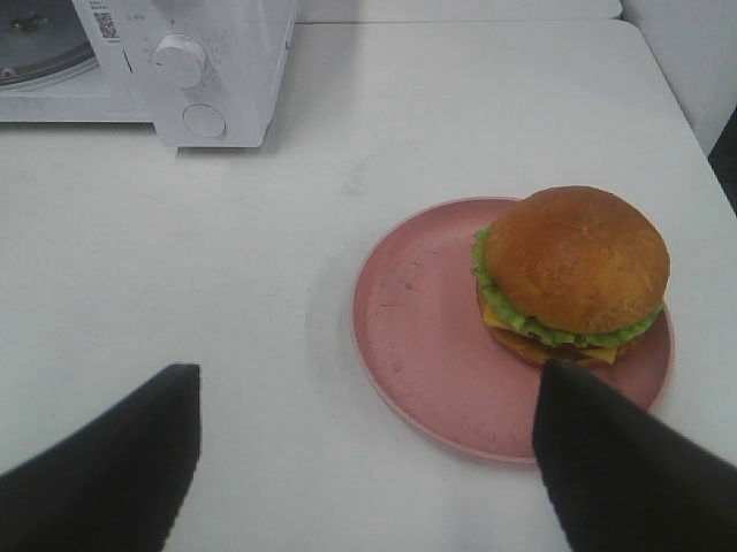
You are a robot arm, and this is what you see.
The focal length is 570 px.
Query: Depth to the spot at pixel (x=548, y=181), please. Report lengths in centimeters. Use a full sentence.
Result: The estimated depth of the spot at pixel (x=548, y=181) from the camera is 50.6 centimeters.
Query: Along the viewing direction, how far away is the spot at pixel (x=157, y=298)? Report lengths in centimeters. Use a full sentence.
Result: Seen from the camera, the spot at pixel (x=157, y=298) lies at a depth of 43.8 centimeters.
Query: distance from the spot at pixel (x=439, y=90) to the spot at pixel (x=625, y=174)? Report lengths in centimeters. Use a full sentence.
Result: The distance of the spot at pixel (x=439, y=90) from the spot at pixel (x=625, y=174) is about 20.2 centimeters.
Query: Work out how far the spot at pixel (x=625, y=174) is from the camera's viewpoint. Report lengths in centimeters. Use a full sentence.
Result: In this image, the depth of the spot at pixel (x=625, y=174) is roughly 51.0 centimeters.
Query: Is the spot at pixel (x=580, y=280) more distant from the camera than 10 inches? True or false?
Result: true
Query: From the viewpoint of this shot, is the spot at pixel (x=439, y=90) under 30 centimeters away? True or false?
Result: false
